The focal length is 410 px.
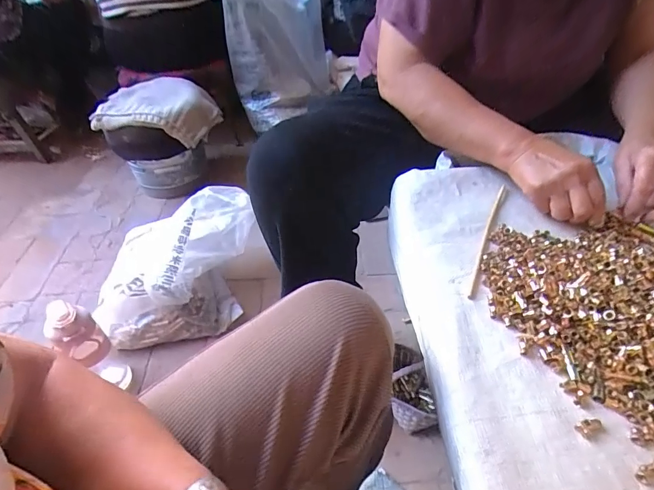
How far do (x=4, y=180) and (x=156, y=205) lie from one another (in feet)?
1.851

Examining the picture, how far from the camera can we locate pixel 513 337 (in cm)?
39.4

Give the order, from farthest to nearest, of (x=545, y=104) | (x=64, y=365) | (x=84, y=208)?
(x=84, y=208)
(x=545, y=104)
(x=64, y=365)

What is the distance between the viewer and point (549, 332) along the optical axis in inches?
15.35

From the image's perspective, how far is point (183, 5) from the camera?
35.09 inches

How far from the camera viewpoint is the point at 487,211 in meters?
0.536

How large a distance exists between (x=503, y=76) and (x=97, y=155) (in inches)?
50.71

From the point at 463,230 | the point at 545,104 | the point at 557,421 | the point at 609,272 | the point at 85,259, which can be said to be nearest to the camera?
the point at 557,421

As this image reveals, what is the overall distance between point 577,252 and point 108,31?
1.319m

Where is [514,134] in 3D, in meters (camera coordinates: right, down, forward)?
(0.247, -0.146, 0.535)

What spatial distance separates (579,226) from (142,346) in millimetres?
831

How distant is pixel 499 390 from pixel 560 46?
54.3cm

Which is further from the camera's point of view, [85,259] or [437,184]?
[85,259]

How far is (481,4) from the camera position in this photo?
1.884 ft

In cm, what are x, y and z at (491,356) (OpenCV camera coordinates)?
(15.4, 10.5, 38.1)

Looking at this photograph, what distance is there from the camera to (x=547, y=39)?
1.990 feet

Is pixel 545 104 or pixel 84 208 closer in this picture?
pixel 545 104

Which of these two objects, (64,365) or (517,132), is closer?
(64,365)

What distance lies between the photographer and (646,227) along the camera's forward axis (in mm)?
501

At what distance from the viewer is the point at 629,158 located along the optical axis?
521 millimetres

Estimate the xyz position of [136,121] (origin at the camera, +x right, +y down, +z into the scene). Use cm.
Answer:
(-48.7, -31.7, 103.8)

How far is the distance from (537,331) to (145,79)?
120.4 cm

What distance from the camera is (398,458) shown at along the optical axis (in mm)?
708
